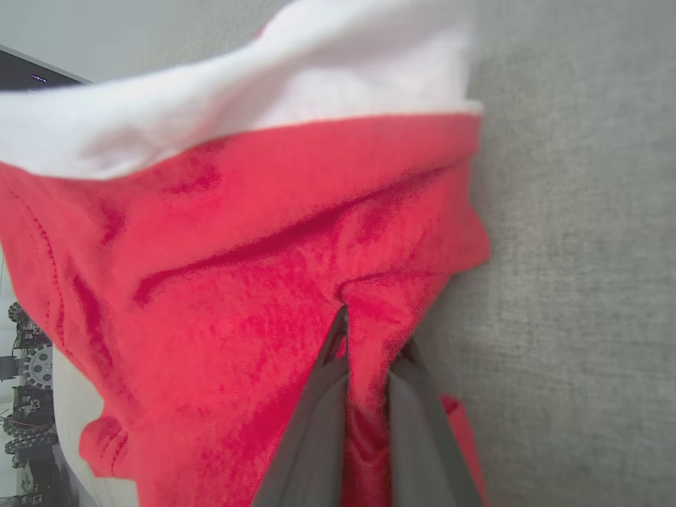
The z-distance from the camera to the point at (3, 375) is 137.6 cm.
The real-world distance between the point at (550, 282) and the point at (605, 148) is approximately 3.0 cm.
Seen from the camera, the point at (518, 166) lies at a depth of 8.1 cm.
